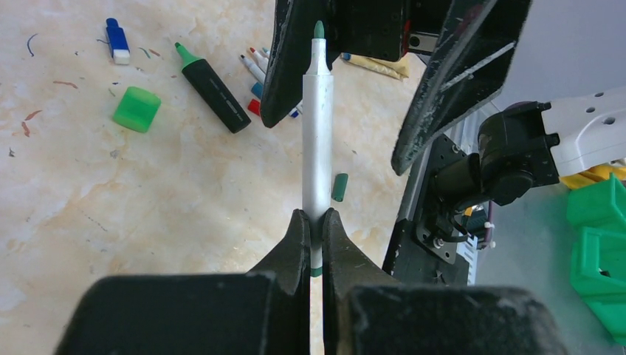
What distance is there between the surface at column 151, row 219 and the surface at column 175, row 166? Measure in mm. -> 48 mm.
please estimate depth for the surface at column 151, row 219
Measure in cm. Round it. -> 24 cm.
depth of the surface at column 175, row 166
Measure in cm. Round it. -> 26 cm.
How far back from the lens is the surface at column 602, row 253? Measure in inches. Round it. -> 22 in.
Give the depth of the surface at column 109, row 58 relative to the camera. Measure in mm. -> 267 mm.
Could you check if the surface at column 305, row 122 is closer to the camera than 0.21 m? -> Yes.
